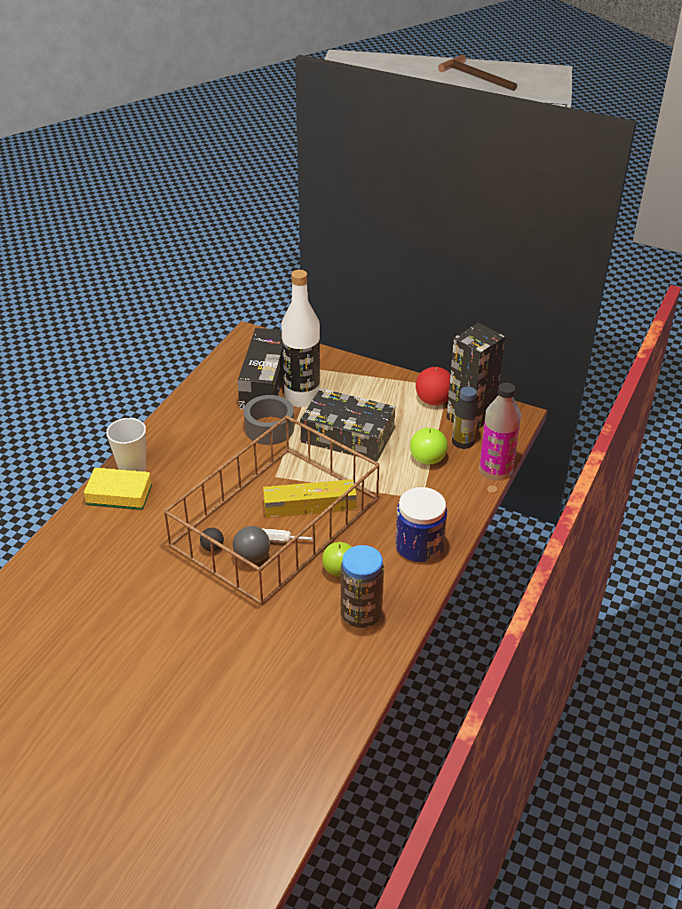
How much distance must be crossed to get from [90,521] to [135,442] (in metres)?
0.169

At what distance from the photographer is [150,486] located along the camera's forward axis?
2.073 m

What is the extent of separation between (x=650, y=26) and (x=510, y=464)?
4.156 metres

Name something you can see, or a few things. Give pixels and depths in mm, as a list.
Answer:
- bottle (300,345): 2156 mm

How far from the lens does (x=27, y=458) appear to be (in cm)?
307.0

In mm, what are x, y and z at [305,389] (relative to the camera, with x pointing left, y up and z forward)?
(74, 134, 2230)

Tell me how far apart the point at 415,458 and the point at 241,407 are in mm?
393

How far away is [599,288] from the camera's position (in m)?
2.388

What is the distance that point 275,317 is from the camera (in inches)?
141.60

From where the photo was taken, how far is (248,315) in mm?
3604

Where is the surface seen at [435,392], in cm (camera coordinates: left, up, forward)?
(-19.4, 12.6, 221.8)

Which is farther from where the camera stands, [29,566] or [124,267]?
[124,267]

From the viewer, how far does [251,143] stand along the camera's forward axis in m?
4.548

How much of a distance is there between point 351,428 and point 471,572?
794mm

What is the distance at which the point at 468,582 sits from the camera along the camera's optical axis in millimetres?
2729

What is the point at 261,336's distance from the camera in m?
2.316

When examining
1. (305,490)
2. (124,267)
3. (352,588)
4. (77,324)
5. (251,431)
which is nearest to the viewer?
(352,588)

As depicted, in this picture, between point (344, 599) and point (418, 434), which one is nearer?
point (344, 599)
